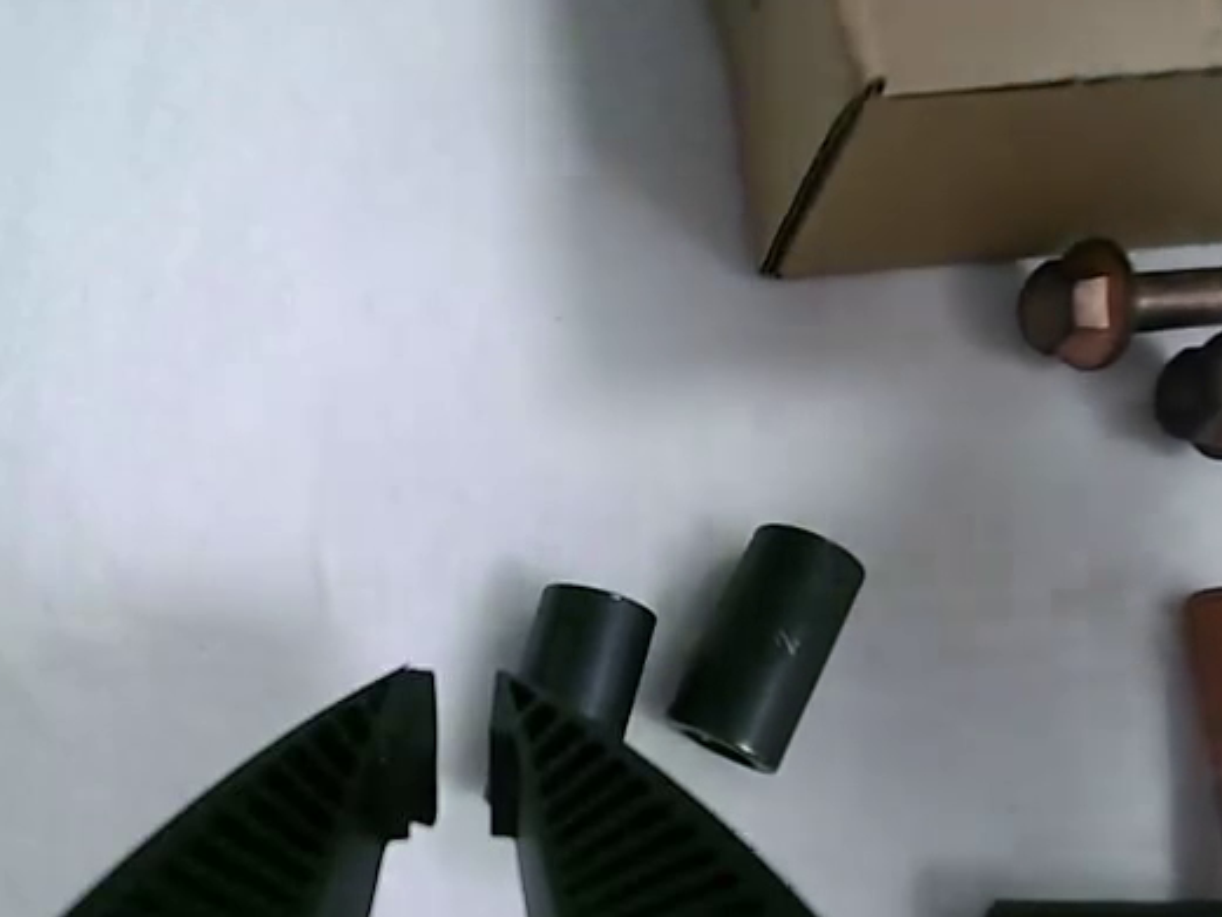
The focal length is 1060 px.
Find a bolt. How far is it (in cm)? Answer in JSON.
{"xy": [1199, 381], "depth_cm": 16.2}
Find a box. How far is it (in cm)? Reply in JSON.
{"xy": [927, 127], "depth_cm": 14.1}
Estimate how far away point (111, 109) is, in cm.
18.6
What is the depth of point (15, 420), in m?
0.174
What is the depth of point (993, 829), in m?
0.162
